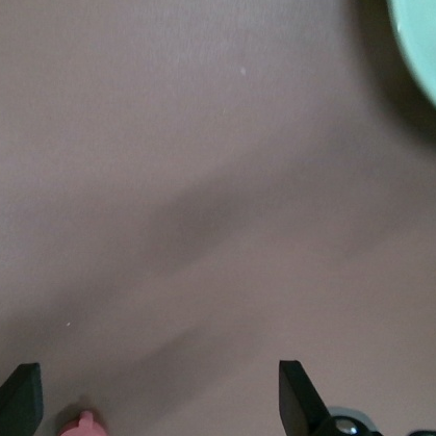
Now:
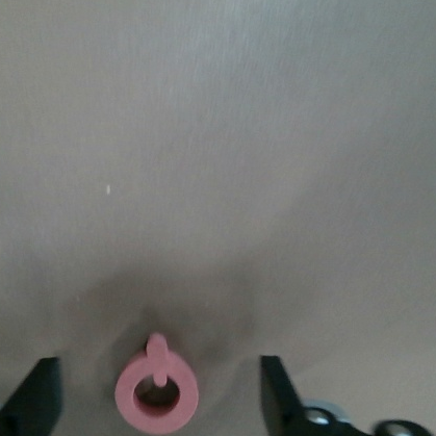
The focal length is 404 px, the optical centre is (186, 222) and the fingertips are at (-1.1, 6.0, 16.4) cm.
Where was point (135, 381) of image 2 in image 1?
out of view
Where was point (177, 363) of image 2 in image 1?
[97, 432]
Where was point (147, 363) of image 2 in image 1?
[78, 430]
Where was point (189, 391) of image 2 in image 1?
out of view
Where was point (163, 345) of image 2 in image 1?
[90, 420]
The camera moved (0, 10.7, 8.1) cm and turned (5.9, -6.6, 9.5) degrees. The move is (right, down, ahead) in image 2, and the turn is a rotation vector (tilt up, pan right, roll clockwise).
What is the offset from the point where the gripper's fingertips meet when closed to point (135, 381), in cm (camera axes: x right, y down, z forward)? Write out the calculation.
Match in image 1: out of view, so can't triangulate
Estimated depth ≈ 15.6 cm
Right of the camera = (x - centre x) × depth / focal length = (135 - 186) × 15.6 / 404 = -2.0 cm
Down from the camera = (y - centre y) × depth / focal length = (381 - 222) × 15.6 / 404 = 6.1 cm
From the fingertips = (right, down, depth) - fingertips = (-2.0, 6.1, 15.6) - (-1.1, 6.0, 16.4) = (-0.9, 0.1, -0.8) cm
If I closed now, would that point be between the fingertips? yes
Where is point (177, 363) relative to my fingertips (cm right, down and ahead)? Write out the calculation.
Match in image 1: (97, 432)
Lens distortion: small
Without the rotation = (97, 432) rotated by (-5.9, 6.6, -9.5) degrees = (181, 493)
Shift in y = 493 - 363 = 130 px
Pixels from centre = 493 - 222 = 271 px
Depth = (focal length × move down - pixels from centre × move ahead) / shift = (404 × 10.7 - 271 × 8.1) / 130 = (4322.8 - 2195.1) / 130 = 2127.7 / 130 = 16.4 cm
Right of the camera = (x - centre x) × depth / focal length = (177 - 186) × 16.4 / 404 = -0.4 cm
Down from the camera = (y - centre y) × depth / focal length = (363 - 222) × 16.4 / 404 = 5.7 cm
From the fingertips = (right, down, depth) - fingertips = (-0.4, 5.7, 16.4) - (-1.1, 6.0, 16.4) = (0.7, -0.3, 0.0) cm
If I closed now, would that point be between the fingertips? yes
